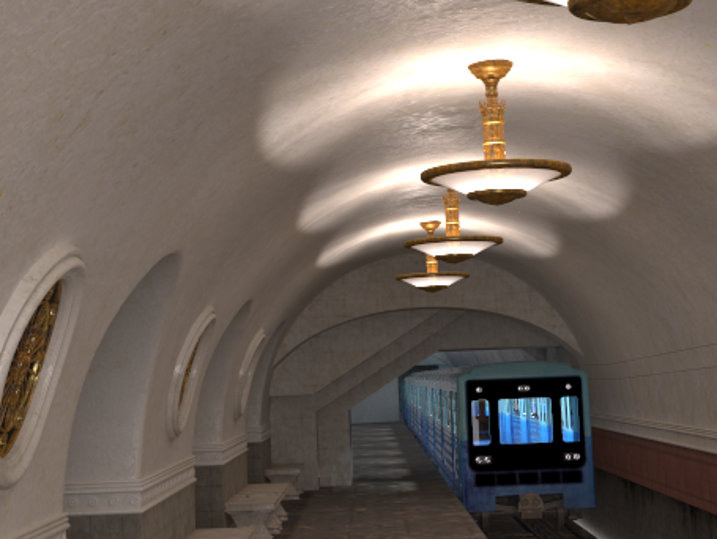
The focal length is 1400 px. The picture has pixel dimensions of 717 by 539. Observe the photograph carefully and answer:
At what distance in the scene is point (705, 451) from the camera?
15.8 meters

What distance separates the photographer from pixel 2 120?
16.1 feet

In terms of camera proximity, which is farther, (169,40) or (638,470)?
(638,470)

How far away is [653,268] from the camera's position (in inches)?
597

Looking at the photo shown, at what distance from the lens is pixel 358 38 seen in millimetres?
7826

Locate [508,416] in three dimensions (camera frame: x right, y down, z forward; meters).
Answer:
(2.46, 2.41, 23.07)

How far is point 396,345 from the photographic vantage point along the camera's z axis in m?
25.2

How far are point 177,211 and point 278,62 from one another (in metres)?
1.66

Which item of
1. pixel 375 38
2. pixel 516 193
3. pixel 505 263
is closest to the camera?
pixel 375 38

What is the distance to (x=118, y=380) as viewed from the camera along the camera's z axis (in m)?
10.9

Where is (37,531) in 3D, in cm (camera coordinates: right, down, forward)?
(-172, 140, 756)

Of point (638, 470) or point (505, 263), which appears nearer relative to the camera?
point (638, 470)

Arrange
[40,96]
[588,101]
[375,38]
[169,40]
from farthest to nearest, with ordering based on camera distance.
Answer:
[588,101], [375,38], [169,40], [40,96]

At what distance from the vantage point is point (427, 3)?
7.54 meters

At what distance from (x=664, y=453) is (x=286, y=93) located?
11.4m

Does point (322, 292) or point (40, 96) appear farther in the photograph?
point (322, 292)

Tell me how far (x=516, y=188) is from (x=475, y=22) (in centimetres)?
137

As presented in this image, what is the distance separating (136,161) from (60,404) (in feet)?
5.58

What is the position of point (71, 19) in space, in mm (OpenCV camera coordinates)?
(-995, -866, 4810)

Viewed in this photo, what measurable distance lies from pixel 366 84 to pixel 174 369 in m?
3.96

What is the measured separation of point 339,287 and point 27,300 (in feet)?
57.3

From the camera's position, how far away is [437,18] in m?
7.91

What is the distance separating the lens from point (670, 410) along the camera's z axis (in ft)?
57.8
